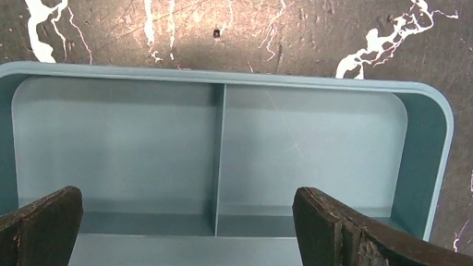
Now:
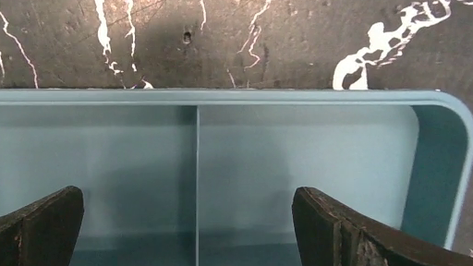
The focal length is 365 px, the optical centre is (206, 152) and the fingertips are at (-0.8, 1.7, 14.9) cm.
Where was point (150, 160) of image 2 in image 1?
[181, 134]
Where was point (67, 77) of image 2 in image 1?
[117, 61]
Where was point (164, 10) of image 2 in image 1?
[199, 11]
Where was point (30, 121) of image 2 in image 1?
[83, 96]
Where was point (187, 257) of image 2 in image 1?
[209, 221]
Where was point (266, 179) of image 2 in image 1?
[278, 155]
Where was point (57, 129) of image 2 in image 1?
[105, 104]
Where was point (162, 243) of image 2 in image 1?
[188, 209]
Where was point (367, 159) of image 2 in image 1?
[363, 142]
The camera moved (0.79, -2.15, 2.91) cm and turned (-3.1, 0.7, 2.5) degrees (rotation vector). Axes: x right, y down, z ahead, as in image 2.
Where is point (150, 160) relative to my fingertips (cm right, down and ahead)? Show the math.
Match in image 1: (181, 134)
Lens distortion: small
Without the rotation = (181, 134) rotated by (3.1, -0.7, -2.5) degrees = (175, 115)
Shift in y = 115 - 160 = -45 px
Pixels from centre = 115 - 152 = -37 px
Depth = (focal length * move down - pixels from centre * move ahead) / shift = (365 * (-2.15) - (-37) * 2.91) / (-45) = (-784.75 - (-107.67)) / (-45) = -677.08 / (-45) = 15.0 cm
Right of the camera = (x - centre x) * depth / focal length = (150 - 206) * 15.0 / 365 = -2.3 cm
Down from the camera = (y - centre y) * depth / focal length = (160 - 152) * 15.0 / 365 = 0.3 cm
From the fingertips = (right, down, depth) - fingertips = (-2.3, 0.3, 15.0) - (-0.8, 1.7, 14.9) = (-1.5, -1.4, 0.1) cm
Would the fingertips close on that exact spot? maybe
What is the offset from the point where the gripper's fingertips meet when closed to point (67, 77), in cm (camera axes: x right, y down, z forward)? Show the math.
Match in image 1: (117, 61)
Lens distortion: small
Without the rotation = (117, 61) rotated by (3.1, -0.7, -2.5) degrees = (106, 44)
Shift in x = 106 - 67 = 39 px
Pixels from centre = 106 - 206 = -100 px
Depth = (focal length * move right - pixels from centre * move ahead) / shift = (365 * 0.79 - (-100) * 2.91) / 39 = (288.35 - (-291)) / 39 = 579.35 / 39 = 14.9 cm
Right of the camera = (x - centre x) * depth / focal length = (67 - 206) * 14.9 / 365 = -5.7 cm
Down from the camera = (y - centre y) * depth / focal length = (77 - 152) * 14.9 / 365 = -3.1 cm
From the fingertips = (right, down, depth) - fingertips = (-5.7, -3.1, 14.9) - (-0.8, 1.7, 14.9) = (-4.9, -4.8, 0.0) cm
Would the fingertips close on that exact spot? no
